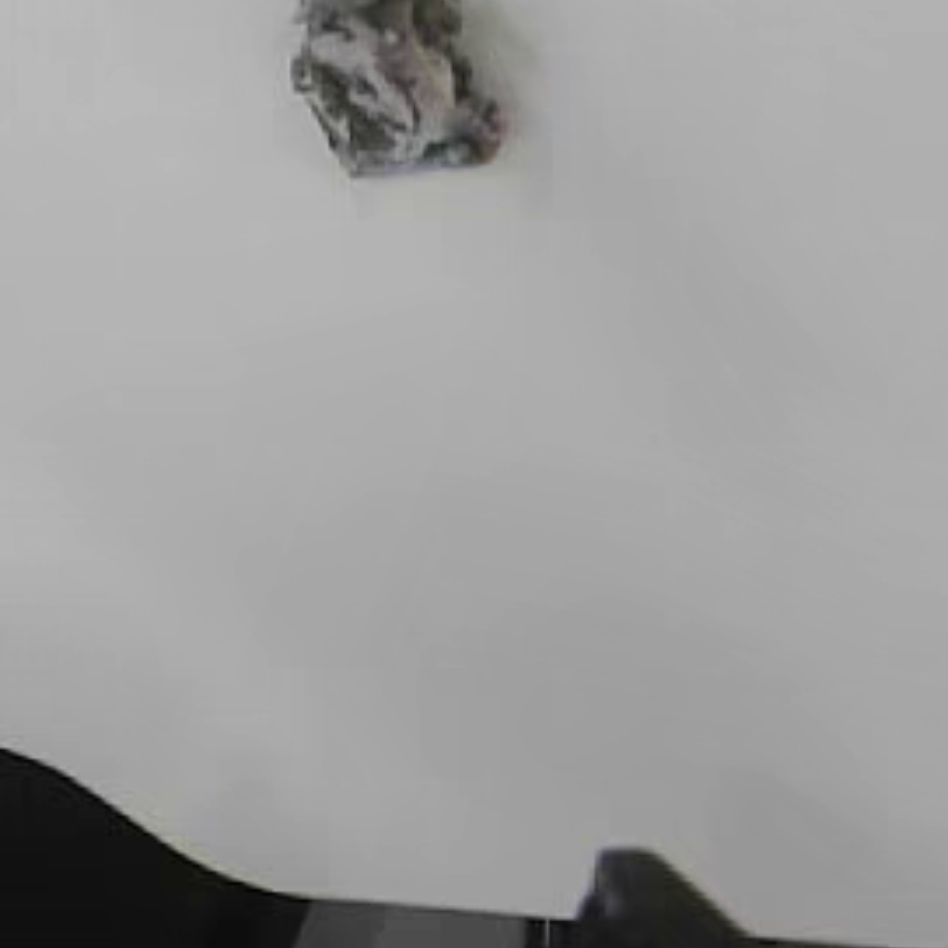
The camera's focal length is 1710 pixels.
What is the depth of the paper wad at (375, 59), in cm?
25.8
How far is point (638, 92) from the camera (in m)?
0.264
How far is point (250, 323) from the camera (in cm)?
28.4
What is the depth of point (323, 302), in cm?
28.1
